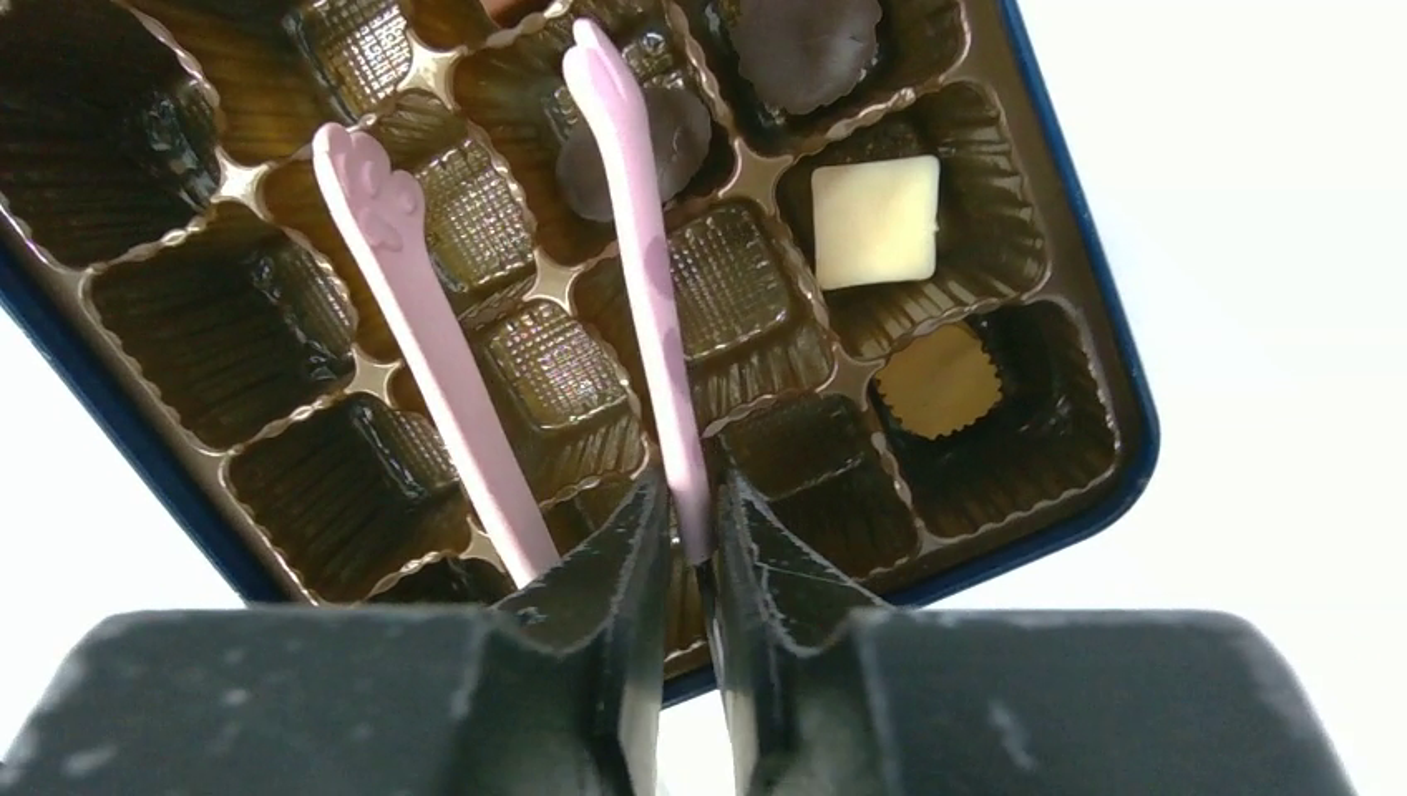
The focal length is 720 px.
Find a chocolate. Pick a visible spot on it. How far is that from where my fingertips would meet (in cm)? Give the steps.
Where the fingertips would meet: pixel (692, 481), depth ≈ 15.0 cm
Chocolate: pixel (803, 40), depth ≈ 14.1 cm
Ahead = object depth - fingertip depth = 14.1 - 15.0 = -0.9 cm
Right of the fingertips ≈ 2.2 cm
Down from the fingertips ≈ -8.8 cm
Distance = √(ahead² + right² + down²) = √((-0.9)² + 2.2² + (-8.8)²) = 9.1 cm
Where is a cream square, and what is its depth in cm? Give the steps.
Position in the image: (876, 198)
Opposite edges: (874, 162), (882, 283)
Apparent span = √((882 - 874)² + (283 - 162)²) = 121 px
Physical span ≈ 2.6 cm
Distance = focal length × physical span / apparent span = 720 × 2.6 / 121 = 15.5 cm
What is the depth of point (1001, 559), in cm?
15.4
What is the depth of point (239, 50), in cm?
14.5
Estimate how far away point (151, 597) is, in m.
0.23
